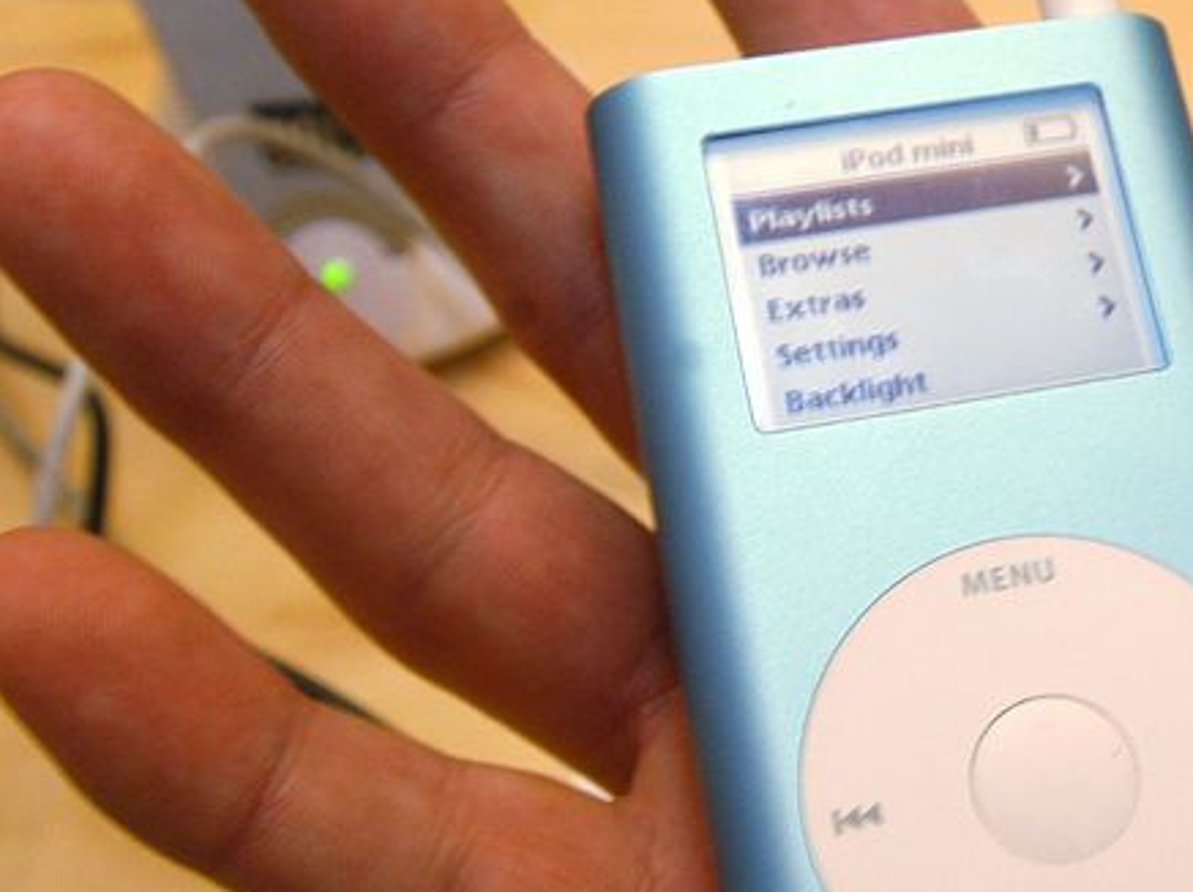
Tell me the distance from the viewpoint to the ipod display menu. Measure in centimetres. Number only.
24.1
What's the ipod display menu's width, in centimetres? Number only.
3.5
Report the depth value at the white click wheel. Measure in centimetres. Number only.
21.9
